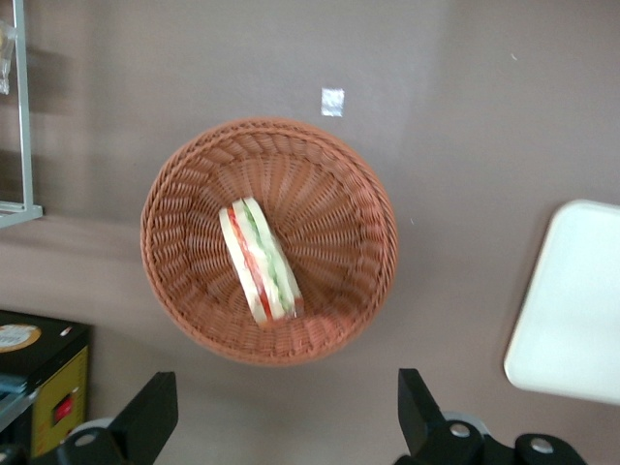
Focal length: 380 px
Query: From where the camera stands, is the cream tray @ (571, 311) or the wrapped wedge sandwich @ (259, 262) closer?
Result: the wrapped wedge sandwich
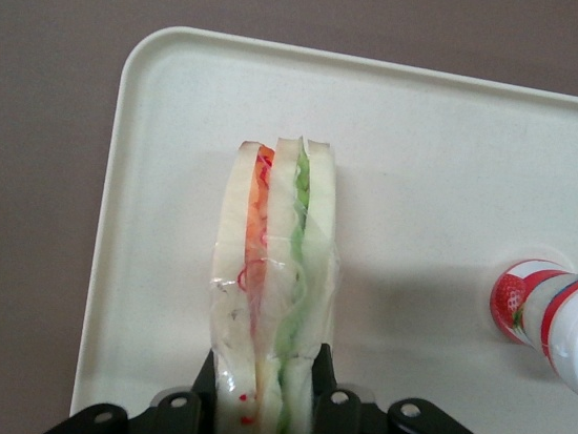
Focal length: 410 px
Query: From where the camera stands, is the sandwich @ (279, 273) or the point at (571, 119) closer?
Result: the sandwich @ (279, 273)
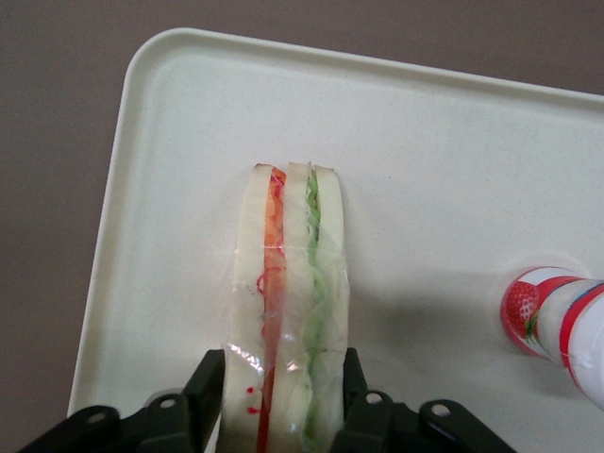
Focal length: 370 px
Query: From where the camera stands, is the point at (69, 437) or the wrapped wedge sandwich @ (290, 311) closer?
Result: the point at (69, 437)
